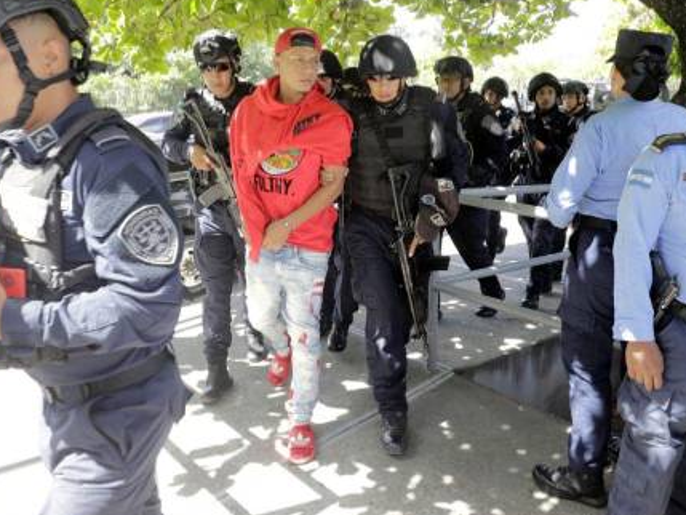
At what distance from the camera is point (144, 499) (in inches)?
70.8

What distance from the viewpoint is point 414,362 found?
4522 millimetres

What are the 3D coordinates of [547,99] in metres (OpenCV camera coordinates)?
(1.98, -1.52, 6.45)

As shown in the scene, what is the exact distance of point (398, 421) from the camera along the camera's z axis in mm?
3435

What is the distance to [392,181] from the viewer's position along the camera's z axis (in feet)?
11.2

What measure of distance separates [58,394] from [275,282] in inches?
67.3

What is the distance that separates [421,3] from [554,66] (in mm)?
51548

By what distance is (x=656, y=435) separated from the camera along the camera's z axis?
2.32 metres

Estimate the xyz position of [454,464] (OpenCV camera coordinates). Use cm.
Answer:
(55, 103, 329)

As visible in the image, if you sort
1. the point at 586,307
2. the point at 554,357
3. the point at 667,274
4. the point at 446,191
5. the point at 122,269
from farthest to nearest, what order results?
the point at 554,357 → the point at 446,191 → the point at 586,307 → the point at 667,274 → the point at 122,269

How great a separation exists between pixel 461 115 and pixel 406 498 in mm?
3755

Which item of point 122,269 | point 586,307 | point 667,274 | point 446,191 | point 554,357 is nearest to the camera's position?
point 122,269

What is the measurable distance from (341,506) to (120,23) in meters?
4.04

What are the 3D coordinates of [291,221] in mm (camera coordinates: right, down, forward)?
(-242, -170, 3128)

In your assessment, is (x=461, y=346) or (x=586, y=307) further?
(x=461, y=346)

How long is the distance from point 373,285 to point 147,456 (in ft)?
6.10

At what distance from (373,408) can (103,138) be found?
267cm

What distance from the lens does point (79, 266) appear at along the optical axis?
167 centimetres

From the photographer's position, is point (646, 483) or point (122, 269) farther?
point (646, 483)

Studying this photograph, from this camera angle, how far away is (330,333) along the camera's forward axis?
16.3ft

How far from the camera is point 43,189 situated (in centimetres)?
161

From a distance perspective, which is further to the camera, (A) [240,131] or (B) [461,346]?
(B) [461,346]

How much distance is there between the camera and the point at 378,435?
358 centimetres
